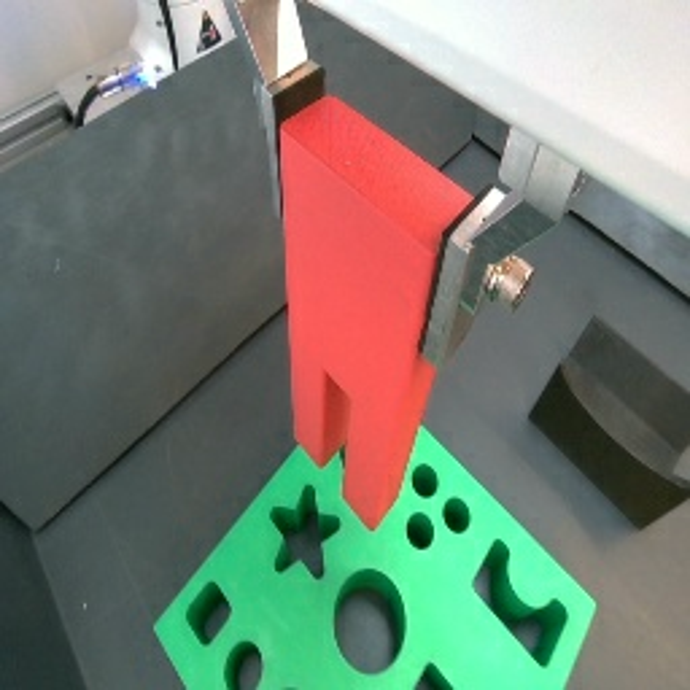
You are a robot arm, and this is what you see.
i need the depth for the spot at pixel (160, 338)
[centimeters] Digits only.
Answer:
41.5
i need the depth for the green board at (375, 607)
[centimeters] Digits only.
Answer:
34.9
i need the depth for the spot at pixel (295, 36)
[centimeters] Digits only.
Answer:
13.9
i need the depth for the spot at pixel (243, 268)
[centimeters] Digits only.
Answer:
45.1
